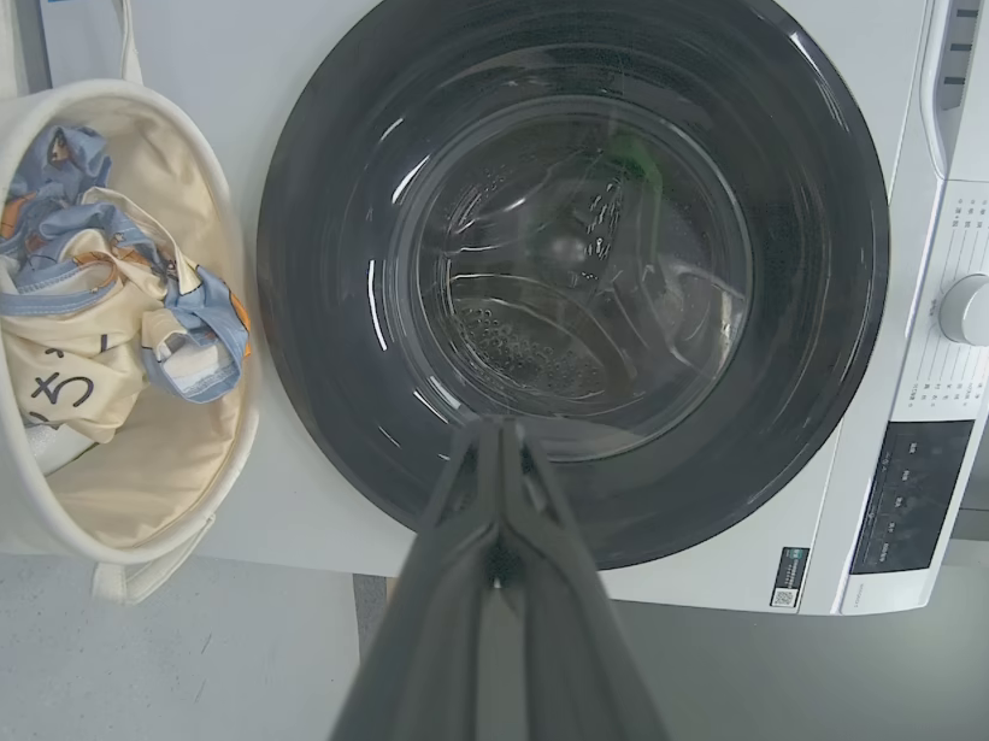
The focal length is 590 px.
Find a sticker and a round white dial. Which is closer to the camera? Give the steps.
Sticker: pixel (793, 556), depth: about 53.2 cm
Round white dial: pixel (976, 315), depth: about 43.8 cm
Depths: 43.8 < 53.2
Closer: round white dial
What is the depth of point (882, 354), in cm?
46.5
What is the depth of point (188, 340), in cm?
43.2
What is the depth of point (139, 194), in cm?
45.3
